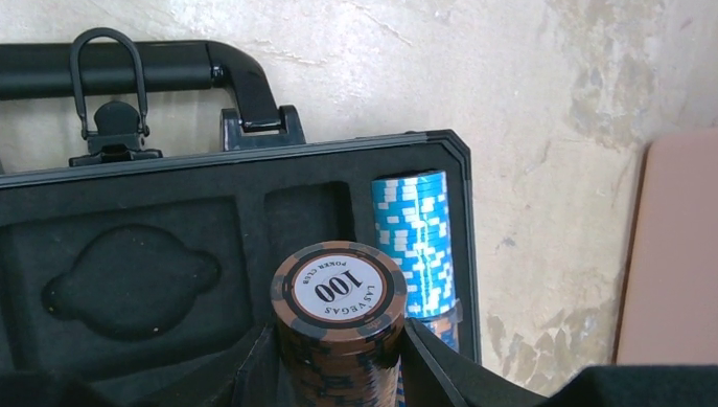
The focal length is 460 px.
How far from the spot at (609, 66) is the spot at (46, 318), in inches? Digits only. 15.1
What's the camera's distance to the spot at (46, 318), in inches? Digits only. 7.1
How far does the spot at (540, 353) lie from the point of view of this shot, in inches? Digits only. 13.3
